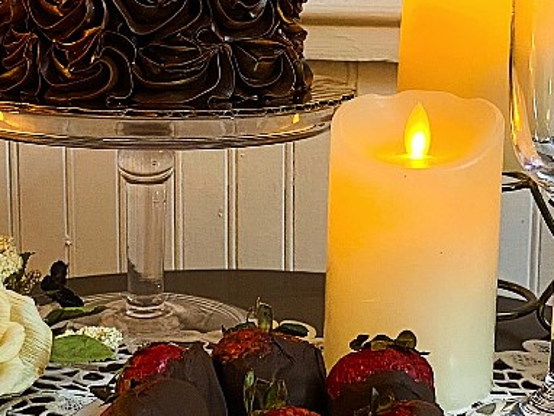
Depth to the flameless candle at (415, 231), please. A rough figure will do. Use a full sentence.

By my estimate, the flameless candle at (415, 231) is 71 cm from the camera.

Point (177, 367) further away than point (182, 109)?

nope

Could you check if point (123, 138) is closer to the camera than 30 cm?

nope

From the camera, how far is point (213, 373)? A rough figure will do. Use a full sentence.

The camera is separated from point (213, 373) by 62 cm.

